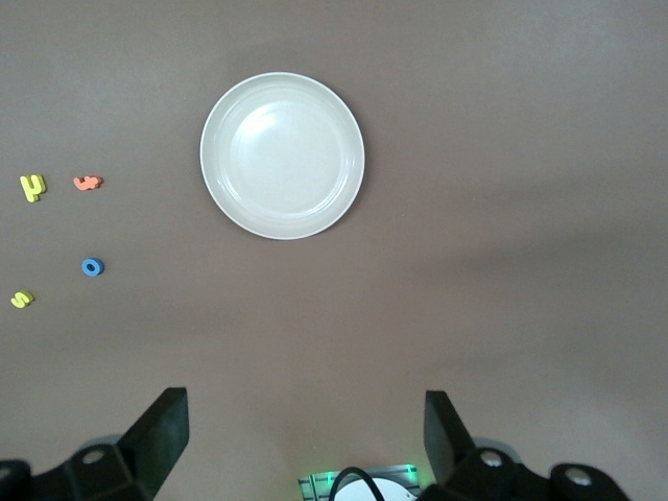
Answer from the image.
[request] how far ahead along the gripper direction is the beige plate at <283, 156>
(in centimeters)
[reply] 35.9 centimeters
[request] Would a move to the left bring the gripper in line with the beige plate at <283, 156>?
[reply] yes
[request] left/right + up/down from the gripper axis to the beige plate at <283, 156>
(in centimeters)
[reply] 5.2 centimeters to the left, then 13.9 centimeters up
